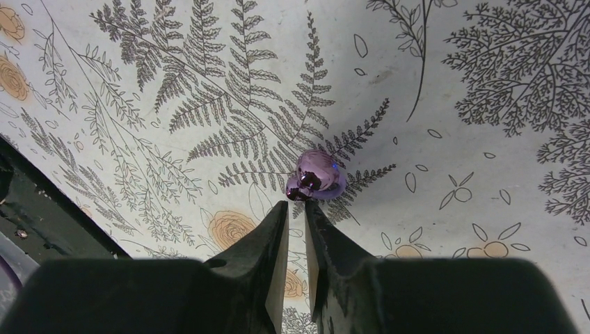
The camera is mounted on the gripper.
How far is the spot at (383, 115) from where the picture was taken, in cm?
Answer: 11.9 cm
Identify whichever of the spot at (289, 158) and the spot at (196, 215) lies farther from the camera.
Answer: the spot at (196, 215)
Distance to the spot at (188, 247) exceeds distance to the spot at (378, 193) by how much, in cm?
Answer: 7.1 cm
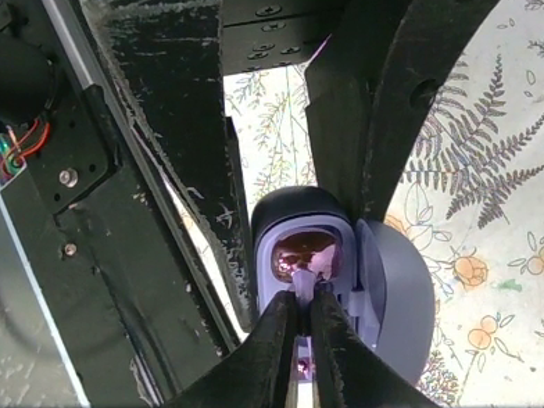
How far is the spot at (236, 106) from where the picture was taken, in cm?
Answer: 41.2 cm
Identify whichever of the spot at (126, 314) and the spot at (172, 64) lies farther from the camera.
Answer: the spot at (126, 314)
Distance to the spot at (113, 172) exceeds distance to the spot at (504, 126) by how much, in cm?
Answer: 11.8 cm
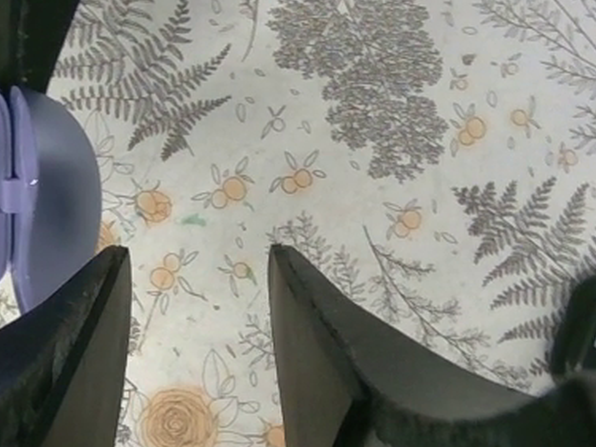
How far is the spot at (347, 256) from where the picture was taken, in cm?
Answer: 37.3 cm
